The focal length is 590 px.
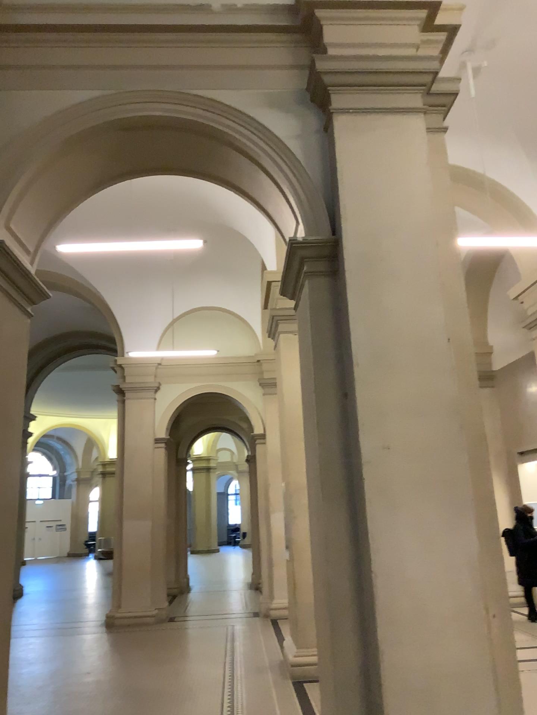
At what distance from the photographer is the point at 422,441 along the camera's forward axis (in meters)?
2.94

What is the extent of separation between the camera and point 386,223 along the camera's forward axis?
325cm

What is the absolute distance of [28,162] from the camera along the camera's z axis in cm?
346

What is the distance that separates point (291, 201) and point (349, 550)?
196cm

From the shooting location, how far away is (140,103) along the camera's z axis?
359 centimetres

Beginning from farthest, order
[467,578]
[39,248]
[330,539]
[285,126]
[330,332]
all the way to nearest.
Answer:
1. [39,248]
2. [285,126]
3. [330,332]
4. [330,539]
5. [467,578]

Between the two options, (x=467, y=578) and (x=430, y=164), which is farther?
(x=430, y=164)

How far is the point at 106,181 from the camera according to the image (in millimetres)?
4086

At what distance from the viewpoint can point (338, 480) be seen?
3053mm

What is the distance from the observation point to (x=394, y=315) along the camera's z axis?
311 centimetres

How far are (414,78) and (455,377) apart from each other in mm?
1772

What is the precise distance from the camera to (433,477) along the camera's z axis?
2889mm

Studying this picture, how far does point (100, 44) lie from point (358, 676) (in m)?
3.80

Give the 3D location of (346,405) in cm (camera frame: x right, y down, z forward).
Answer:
(40, 28, 303)

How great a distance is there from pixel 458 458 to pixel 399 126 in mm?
1898

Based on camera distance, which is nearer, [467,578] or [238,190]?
[467,578]

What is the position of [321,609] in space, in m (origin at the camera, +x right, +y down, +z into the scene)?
(0.28, 1.33, 3.06)

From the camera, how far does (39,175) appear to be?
354 cm

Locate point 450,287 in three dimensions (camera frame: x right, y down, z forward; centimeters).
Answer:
(101, -34, 328)

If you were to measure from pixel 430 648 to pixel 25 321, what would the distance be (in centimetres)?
294

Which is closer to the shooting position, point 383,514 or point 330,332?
point 383,514

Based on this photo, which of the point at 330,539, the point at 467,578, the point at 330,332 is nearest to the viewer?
the point at 467,578

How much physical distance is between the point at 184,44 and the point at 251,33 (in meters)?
0.43
